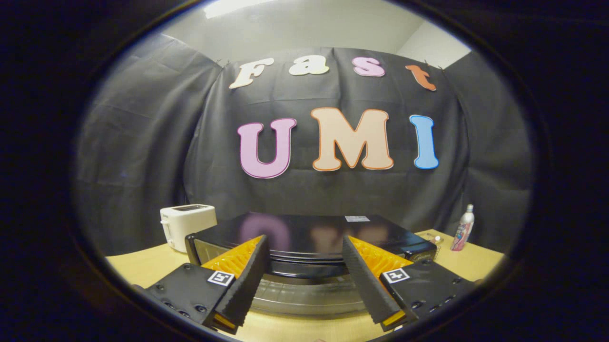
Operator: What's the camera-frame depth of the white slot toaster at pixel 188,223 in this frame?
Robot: roughly 36.2 cm
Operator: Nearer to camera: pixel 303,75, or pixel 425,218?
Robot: pixel 425,218
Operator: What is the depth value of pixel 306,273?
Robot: roughly 13.0 cm
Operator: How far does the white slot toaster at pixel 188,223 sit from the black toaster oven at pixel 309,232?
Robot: roughly 40.8 cm
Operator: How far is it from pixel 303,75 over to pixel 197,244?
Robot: roughly 93.8 cm
